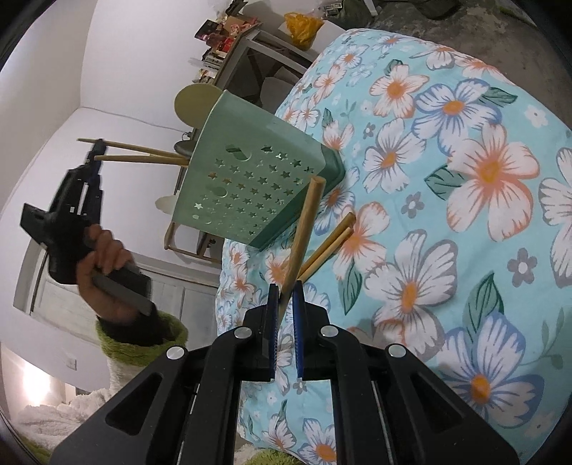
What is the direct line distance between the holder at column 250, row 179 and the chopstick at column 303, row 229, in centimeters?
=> About 14.2 centimeters
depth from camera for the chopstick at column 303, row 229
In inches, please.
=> About 3.9 inches
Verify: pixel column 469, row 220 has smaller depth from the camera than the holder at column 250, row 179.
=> Yes
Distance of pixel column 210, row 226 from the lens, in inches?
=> About 11.5 inches
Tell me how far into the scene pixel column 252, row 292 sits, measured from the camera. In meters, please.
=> About 0.313 meters
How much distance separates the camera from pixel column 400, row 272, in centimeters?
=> About 12.7 centimeters
